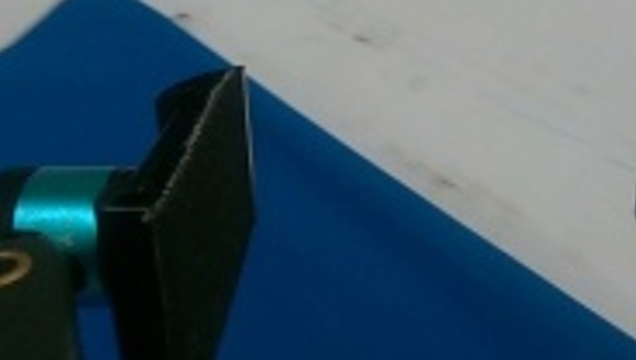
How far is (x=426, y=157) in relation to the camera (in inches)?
9.41

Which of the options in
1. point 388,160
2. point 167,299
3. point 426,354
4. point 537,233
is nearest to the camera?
point 167,299

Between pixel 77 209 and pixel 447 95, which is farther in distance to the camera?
pixel 447 95

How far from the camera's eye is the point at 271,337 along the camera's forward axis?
0.203m

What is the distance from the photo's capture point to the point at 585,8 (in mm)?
274

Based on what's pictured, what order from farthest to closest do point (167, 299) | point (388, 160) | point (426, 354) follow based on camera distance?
point (388, 160)
point (426, 354)
point (167, 299)

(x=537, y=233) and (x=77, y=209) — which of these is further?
(x=537, y=233)

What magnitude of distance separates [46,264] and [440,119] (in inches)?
7.47

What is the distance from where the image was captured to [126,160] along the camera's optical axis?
0.815ft

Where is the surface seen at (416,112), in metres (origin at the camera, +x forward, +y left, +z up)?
(0.252, -0.034, 0.023)

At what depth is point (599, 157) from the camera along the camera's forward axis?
229 mm

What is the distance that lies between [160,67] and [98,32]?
0.037 m

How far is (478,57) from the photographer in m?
0.265

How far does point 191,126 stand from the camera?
90mm

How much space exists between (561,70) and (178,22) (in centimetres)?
14.9

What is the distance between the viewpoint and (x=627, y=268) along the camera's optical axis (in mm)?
204

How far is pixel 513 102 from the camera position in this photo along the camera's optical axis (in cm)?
24.9

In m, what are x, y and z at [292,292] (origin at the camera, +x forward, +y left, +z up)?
(0.211, 0.007, -0.031)

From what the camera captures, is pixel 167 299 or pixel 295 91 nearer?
pixel 167 299

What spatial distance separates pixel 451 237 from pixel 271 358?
2.33 inches

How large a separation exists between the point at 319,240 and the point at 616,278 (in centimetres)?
8.3

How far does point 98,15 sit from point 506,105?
0.543 feet

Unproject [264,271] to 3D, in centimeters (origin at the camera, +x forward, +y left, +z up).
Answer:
(21.6, 1.5, -2.5)
